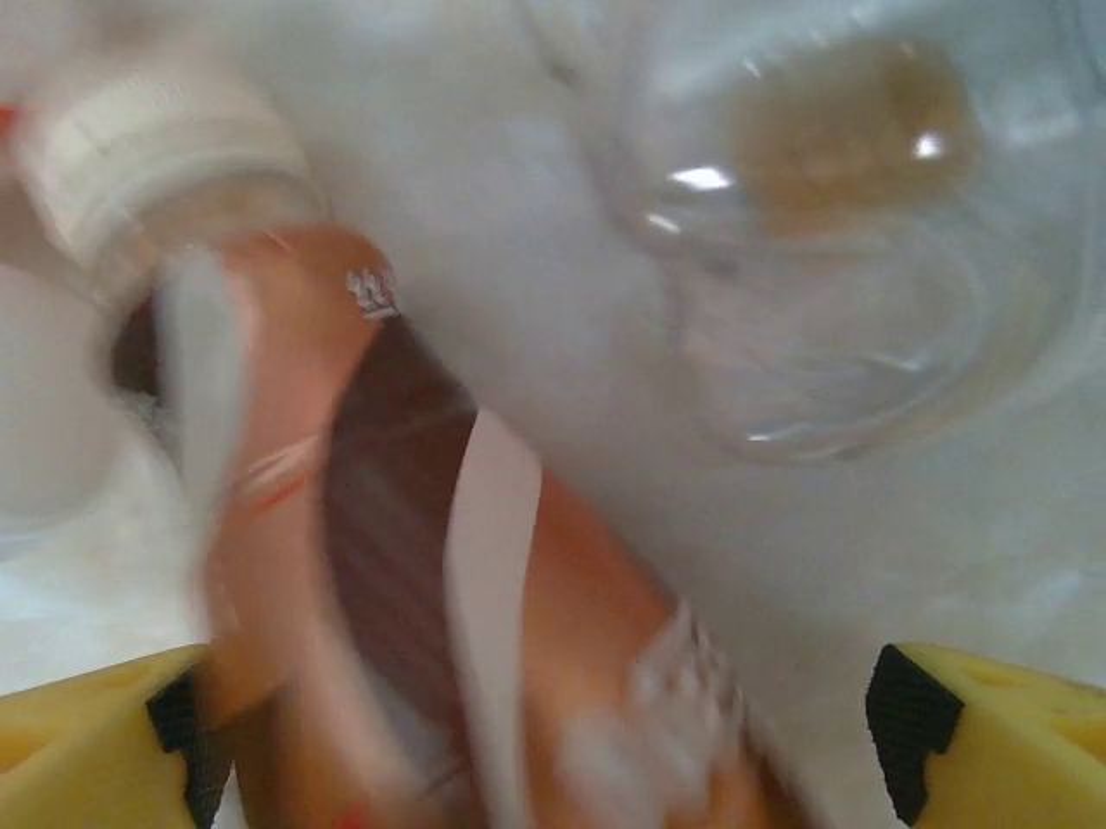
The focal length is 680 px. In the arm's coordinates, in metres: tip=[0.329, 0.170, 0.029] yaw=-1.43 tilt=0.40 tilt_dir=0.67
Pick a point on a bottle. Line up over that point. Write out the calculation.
Bottle: at (401, 560)
Going straight down, the gripper lands at: (557, 678)
Offset right in the image: about -0.011 m
Offset up in the image: about 0.025 m
Image right, in the arm's axes = (cos(yaw), sin(yaw)) = (cos(-1.43), sin(-1.43)) = (0.140, -0.990)
Image up, in the arm's axes = (-sin(yaw), cos(yaw)) = (0.990, 0.140)
Move = offset right * image right + offset up * image up = -0.011 * (0.140, -0.990) + 0.025 * (0.990, 0.140) = (0.023, 0.014) m
New position = tip + move = (0.329, 0.170) + (0.023, 0.014) = (0.352, 0.184) m
Length of the move = sqrt(0.023^2 + 0.014^2) = 0.027 m
Lined up already (within 0.02 m)? 0.027 >= 0.02, so no
